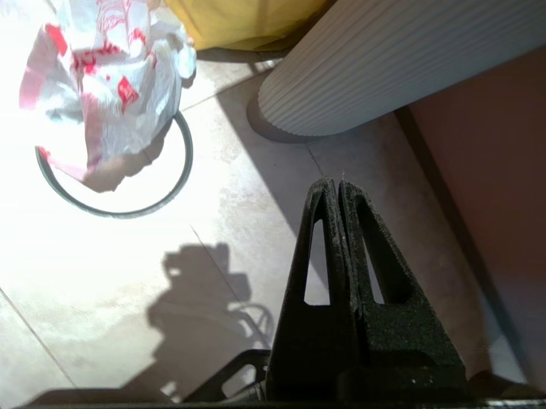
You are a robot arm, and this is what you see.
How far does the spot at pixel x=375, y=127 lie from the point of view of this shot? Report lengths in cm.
I'd estimate 89.8 cm.

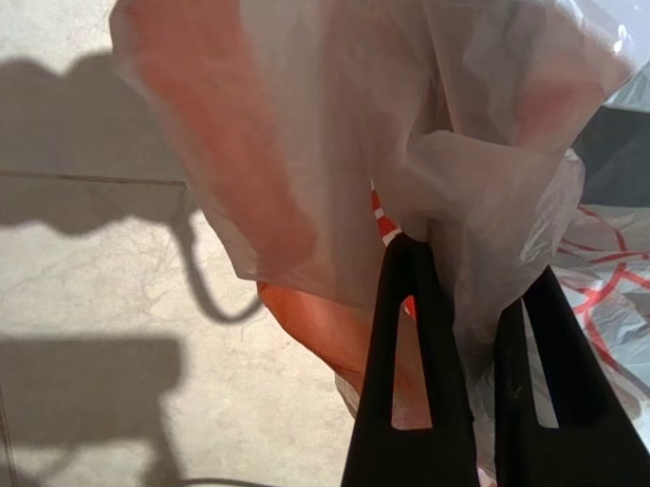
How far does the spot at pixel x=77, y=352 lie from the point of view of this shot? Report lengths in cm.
I'd estimate 45.3 cm.

